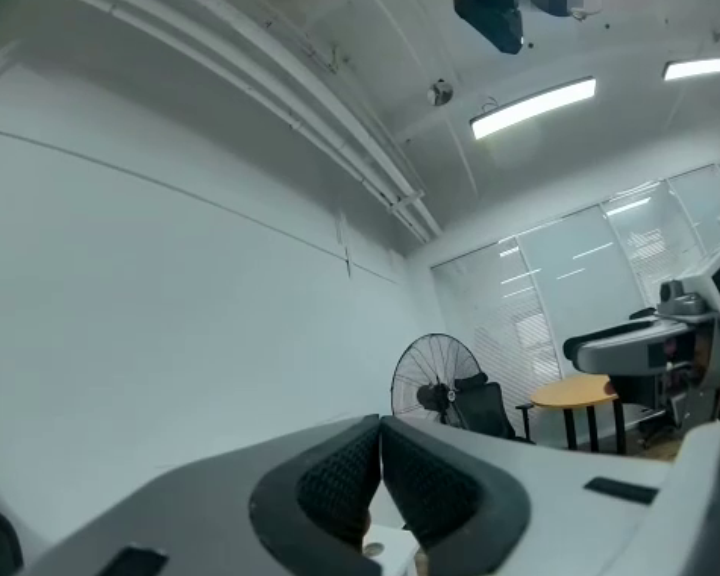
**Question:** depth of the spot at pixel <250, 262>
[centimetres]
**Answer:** 114.7cm

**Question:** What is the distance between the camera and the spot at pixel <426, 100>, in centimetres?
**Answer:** 215.0cm

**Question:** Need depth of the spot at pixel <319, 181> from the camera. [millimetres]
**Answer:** 2079mm

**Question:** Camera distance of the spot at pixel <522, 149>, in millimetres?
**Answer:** 2486mm

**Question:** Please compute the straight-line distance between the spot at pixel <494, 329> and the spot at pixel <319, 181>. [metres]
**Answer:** 2.455m

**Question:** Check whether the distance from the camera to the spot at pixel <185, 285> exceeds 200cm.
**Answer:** no

